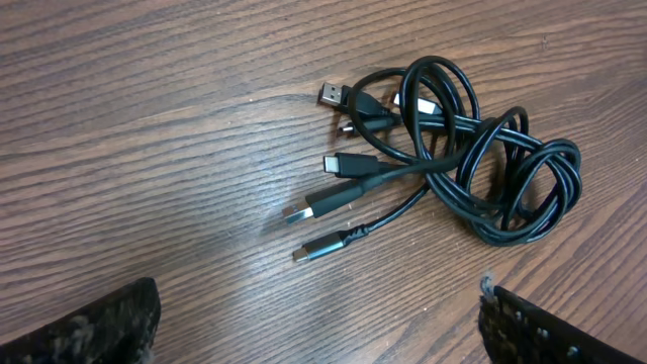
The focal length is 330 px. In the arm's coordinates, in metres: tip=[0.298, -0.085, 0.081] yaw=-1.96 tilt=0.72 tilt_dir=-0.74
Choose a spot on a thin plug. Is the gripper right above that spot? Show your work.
Thin plug: at (308, 253)
Where the gripper would land: (273, 276)
Error right in the image ≈ 0.018 m
Error up in the image ≈ 0.013 m
Image right, in the arm's axes = (cos(yaw), sin(yaw)) = (cos(-1.96), sin(-1.96)) = (-0.379, -0.925)
Image up, in the arm's axes = (-sin(yaw), cos(yaw)) = (0.925, -0.379)
Move = error right × image right + error up × image up = 0.018 × (-0.379, -0.925) + 0.013 × (0.925, -0.379) = (0.005, -0.022) m
Target = tip + move = (0.298, -0.085) + (0.005, -0.022) = (0.303, -0.107) m
Distance to move = √(0.005² + (-0.022)²) = 0.023 m
Lined up (within 0.02 m)? 0.023 ≥ 0.02, so no
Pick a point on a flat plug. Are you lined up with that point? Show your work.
Flat plug: at (298, 214)
Where the gripper would land: (273, 276)
Error right in the image ≈ 0.003 m
Error up in the image ≈ 0.029 m
Image right, in the arm's axes = (cos(yaw), sin(yaw)) = (cos(-1.96), sin(-1.96)) = (-0.379, -0.925)
Image up, in the arm's axes = (-sin(yaw), cos(yaw)) = (0.925, -0.379)
Move = error right × image right + error up × image up = 0.003 × (-0.379, -0.925) + 0.029 × (0.925, -0.379) = (0.026, -0.014) m
Target = tip + move = (0.298, -0.085) + (0.026, -0.014) = (0.324, -0.099) m
Distance to move = √(0.026² + (-0.014)²) = 0.030 m
Lined up (within 0.02 m)? 0.030 ≥ 0.02, so no
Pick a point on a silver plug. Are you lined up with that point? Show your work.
Silver plug: at (331, 94)
Where the gripper would land: (273, 276)
Error right in the image ≈ 0.030 m
Error up in the image ≈ 0.109 m
Image right, in the arm's axes = (cos(yaw), sin(yaw)) = (cos(-1.96), sin(-1.96)) = (-0.379, -0.925)
Image up, in the arm's axes = (-sin(yaw), cos(yaw)) = (0.925, -0.379)
Move = error right × image right + error up × image up = 0.030 × (-0.379, -0.925) + 0.109 × (0.925, -0.379) = (0.089, -0.069) m
Target = tip + move = (0.298, -0.085) + (0.089, -0.069) = (0.387, -0.154) m
Distance to move = √(0.089² + (-0.069)²) = 0.113 m
Lined up (within 0.02 m)? 0.113 ≥ 0.02, so no
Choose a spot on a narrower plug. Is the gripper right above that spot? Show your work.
Narrower plug: at (337, 164)
Where the gripper would land: (273, 276)
Error right in the image ≈ 0.020 m
Error up in the image ≈ 0.054 m
Image right, in the arm's axes = (cos(yaw), sin(yaw)) = (cos(-1.96), sin(-1.96)) = (-0.379, -0.925)
Image up, in the arm's axes = (-sin(yaw), cos(yaw)) = (0.925, -0.379)
Move = error right × image right + error up × image up = 0.020 × (-0.379, -0.925) + 0.054 × (0.925, -0.379) = (0.042, -0.039) m
Target = tip + move = (0.298, -0.085) + (0.042, -0.039) = (0.340, -0.124) m
Distance to move = √(0.042² + (-0.039)²) = 0.057 m
Lined up (within 0.02 m)? 0.057 ≥ 0.02, so no
